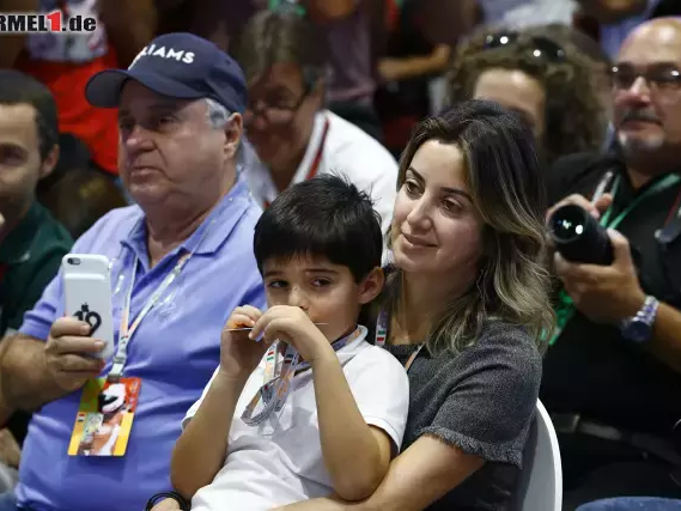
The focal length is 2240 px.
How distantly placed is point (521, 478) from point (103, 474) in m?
1.09

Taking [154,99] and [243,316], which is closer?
[243,316]

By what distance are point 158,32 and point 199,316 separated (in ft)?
13.0

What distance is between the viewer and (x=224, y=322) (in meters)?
4.88

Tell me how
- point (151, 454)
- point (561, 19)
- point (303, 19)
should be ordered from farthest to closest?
1. point (561, 19)
2. point (303, 19)
3. point (151, 454)

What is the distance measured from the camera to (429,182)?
4.08 meters

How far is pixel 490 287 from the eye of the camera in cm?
415

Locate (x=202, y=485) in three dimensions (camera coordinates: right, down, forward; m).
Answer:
(-0.25, 0.42, 4.05)

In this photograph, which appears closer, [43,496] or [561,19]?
[43,496]

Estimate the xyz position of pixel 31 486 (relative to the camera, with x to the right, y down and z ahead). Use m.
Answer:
(-0.68, 0.51, 4.96)

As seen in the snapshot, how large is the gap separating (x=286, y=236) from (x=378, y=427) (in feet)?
1.32

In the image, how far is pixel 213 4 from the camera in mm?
8929

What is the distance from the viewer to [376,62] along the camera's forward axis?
997cm

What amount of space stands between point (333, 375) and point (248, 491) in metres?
0.31

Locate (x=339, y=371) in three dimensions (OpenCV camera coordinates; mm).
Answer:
(-2, 191, 3691)

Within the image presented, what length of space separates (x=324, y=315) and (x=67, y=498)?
1088 millimetres

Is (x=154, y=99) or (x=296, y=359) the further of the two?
(x=154, y=99)

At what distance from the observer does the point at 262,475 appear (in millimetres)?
3867

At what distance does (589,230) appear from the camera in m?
5.25

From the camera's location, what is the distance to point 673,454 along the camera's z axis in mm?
5505

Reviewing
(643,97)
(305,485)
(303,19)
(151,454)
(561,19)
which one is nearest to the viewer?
(305,485)

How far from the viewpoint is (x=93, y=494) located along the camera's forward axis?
15.7 feet

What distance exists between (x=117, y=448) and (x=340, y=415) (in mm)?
1238
